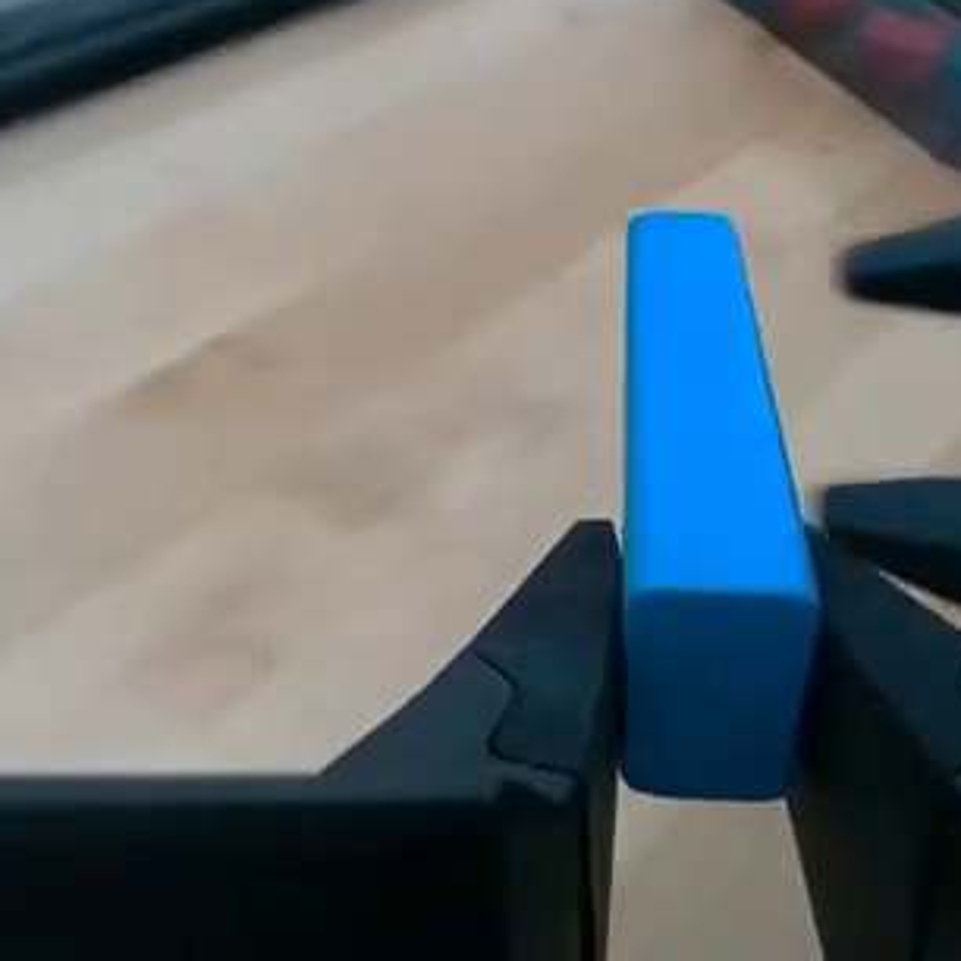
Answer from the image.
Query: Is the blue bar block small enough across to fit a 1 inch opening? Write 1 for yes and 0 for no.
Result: 1
